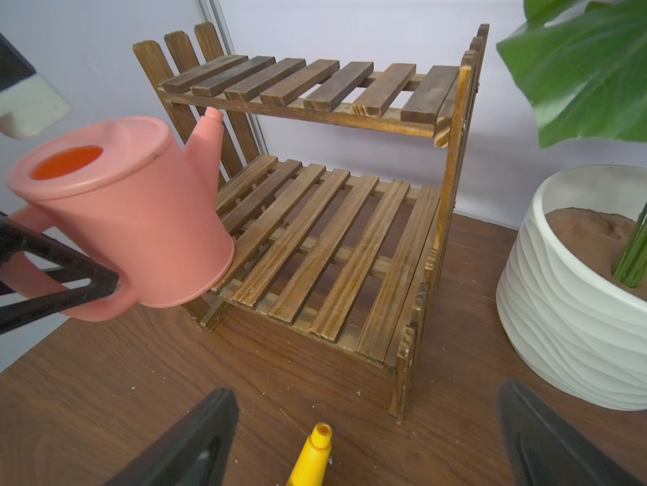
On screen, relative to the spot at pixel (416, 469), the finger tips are higher.
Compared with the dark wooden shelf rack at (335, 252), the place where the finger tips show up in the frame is lower.
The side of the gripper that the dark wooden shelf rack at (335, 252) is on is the left.
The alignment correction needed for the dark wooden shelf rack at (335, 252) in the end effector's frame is 0.022 m left and 0.041 m down.
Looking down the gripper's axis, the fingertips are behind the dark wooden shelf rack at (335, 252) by 0.179 m.
